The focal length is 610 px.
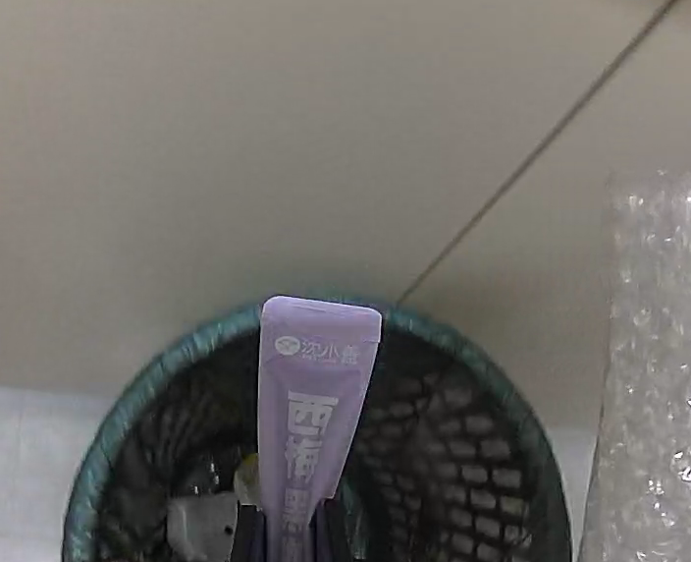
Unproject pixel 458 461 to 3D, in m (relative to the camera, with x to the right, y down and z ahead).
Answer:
(0.077, 0.117, 0.383)

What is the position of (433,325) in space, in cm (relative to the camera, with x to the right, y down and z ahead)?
(5.0, 2.5, 34.1)

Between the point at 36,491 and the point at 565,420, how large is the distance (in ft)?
2.32

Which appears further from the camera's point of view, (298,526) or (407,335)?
(407,335)

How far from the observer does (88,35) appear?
0.18 metres

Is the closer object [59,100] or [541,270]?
[59,100]

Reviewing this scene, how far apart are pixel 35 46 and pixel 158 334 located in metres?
0.31

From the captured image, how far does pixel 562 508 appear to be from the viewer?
1.074ft

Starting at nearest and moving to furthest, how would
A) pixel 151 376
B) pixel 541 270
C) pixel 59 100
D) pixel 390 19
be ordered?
pixel 390 19 < pixel 59 100 < pixel 151 376 < pixel 541 270

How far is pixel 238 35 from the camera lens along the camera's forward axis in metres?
0.19

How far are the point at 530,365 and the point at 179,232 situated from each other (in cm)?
35.8

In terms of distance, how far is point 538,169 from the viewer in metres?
0.26

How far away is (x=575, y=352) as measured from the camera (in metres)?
0.50

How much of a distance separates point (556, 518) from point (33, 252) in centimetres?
34.9

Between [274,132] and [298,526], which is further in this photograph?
[274,132]

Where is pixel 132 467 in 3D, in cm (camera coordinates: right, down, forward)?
(-11.5, 9.9, 30.0)

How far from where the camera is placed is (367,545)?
50.4 cm

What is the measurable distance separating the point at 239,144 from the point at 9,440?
0.64 m

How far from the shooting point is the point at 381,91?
0.22 m

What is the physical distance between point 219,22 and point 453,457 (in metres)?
0.31

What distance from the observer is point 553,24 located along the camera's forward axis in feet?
0.59

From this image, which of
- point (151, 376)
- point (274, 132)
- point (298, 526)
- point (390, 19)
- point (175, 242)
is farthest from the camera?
point (175, 242)

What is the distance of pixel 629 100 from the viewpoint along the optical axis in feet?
0.69
